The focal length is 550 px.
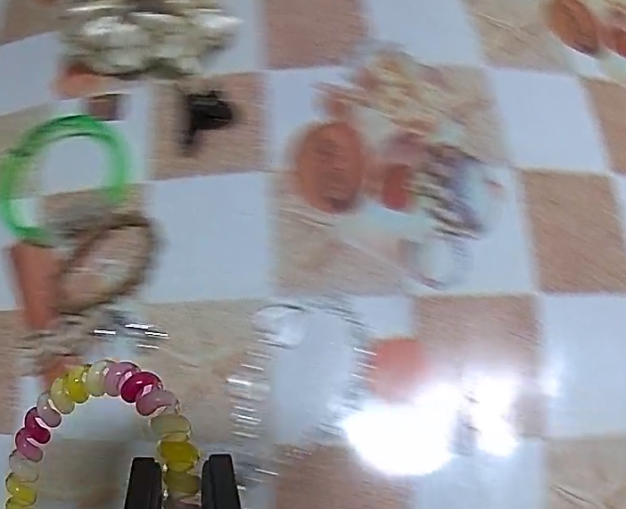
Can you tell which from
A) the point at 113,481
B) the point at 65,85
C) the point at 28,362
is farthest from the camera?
the point at 65,85

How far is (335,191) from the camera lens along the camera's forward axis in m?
0.28

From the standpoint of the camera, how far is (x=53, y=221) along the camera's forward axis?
0.28 m

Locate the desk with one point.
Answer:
(582, 299)

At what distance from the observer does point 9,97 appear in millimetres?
309

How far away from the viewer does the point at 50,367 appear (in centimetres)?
24.7

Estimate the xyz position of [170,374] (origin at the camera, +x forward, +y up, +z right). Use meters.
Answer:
(0.245, -0.056, -0.066)

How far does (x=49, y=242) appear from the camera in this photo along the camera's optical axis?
271mm

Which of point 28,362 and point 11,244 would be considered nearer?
point 28,362

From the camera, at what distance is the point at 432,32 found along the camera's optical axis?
1.019 ft

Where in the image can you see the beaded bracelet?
(39, 429)

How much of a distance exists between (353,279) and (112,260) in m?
0.12

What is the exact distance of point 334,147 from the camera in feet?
0.93

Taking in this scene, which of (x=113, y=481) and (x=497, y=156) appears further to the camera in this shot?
(x=497, y=156)

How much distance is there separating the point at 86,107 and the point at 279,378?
195mm

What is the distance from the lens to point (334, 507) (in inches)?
8.80

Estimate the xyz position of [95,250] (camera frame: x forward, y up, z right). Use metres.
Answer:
(0.268, 0.004, -0.111)

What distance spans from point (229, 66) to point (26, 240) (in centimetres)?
15.3

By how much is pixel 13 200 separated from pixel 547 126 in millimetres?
306
